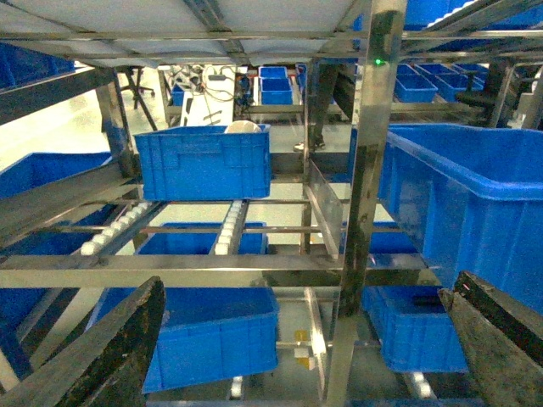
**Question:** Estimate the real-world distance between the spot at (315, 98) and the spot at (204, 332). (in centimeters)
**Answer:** 77.1 cm.

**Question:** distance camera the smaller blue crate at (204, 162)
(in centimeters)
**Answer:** 80.4 cm.

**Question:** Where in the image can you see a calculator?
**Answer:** Not visible.

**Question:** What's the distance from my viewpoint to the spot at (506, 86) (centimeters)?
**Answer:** 109.4 cm.

